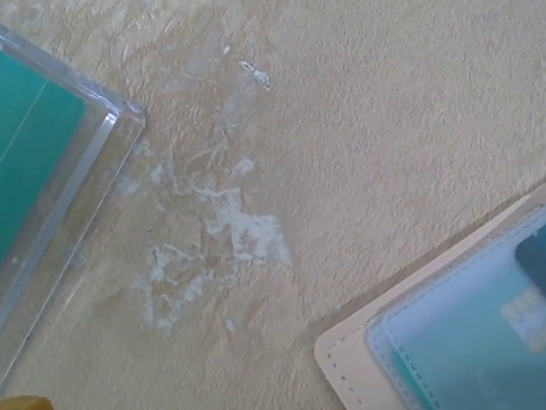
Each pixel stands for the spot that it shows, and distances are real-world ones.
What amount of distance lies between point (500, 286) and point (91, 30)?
0.136 metres

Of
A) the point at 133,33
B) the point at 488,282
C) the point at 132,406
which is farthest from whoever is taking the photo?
the point at 133,33

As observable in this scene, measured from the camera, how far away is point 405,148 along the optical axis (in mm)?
121

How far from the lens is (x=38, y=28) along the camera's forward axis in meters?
0.168

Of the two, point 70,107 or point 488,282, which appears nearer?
point 488,282

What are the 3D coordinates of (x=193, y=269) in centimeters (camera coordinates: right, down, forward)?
(-2.0, 1.6, 13.1)

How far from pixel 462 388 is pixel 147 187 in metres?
0.093

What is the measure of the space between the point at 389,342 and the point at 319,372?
0.018m

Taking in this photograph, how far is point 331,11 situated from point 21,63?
0.080m

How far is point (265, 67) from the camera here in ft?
0.454

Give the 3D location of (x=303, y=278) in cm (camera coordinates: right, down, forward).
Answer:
(0.8, 1.8, 12.1)

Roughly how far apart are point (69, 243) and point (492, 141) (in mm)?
113

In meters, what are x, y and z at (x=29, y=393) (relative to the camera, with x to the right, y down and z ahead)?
(-0.064, 0.050, 0.138)

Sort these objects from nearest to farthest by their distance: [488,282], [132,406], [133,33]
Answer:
[488,282] → [132,406] → [133,33]

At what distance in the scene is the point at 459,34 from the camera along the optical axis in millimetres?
124

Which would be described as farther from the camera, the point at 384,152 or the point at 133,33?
the point at 133,33

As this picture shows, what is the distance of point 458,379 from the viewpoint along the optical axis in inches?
4.00

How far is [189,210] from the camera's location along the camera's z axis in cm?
13.5

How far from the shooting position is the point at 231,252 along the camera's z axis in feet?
0.423

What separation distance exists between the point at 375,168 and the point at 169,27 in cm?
7.5

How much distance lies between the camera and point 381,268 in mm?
116

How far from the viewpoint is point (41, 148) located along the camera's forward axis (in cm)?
13.9

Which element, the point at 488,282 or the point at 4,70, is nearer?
the point at 488,282
